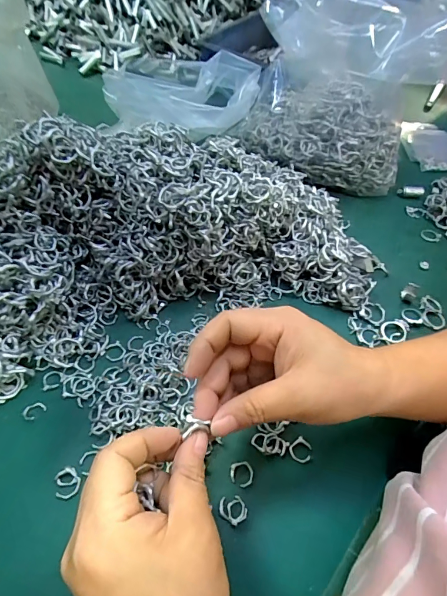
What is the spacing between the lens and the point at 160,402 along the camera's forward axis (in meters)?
0.306

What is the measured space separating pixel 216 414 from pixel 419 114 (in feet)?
2.224

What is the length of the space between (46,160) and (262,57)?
58.4 cm

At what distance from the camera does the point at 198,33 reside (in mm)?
680

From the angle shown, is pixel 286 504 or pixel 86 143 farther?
pixel 86 143

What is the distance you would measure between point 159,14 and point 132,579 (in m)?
0.802

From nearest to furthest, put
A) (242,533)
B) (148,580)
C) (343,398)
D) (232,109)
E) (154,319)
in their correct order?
1. (148,580)
2. (343,398)
3. (242,533)
4. (154,319)
5. (232,109)

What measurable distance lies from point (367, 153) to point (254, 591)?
17.33 inches

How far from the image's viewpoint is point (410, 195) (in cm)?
50.2

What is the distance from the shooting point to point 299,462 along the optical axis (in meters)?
0.290

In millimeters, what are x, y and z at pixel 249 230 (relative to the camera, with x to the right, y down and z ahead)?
(23, -62, 346)

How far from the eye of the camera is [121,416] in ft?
0.961

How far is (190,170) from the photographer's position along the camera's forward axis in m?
0.375

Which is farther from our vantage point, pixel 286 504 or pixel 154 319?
pixel 154 319

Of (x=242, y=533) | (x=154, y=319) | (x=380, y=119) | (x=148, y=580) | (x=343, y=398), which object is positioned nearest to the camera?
(x=148, y=580)

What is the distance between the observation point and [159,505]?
0.205m

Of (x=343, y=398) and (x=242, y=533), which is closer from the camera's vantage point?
(x=343, y=398)

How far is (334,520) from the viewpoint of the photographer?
27.0cm

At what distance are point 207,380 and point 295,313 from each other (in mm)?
68

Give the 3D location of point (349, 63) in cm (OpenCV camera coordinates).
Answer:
(14.0, -26.2, 42.0)

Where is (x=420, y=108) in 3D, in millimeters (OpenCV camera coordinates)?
(336, -323, 642)

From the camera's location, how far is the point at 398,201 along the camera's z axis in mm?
499

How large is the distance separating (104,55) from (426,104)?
0.558 m
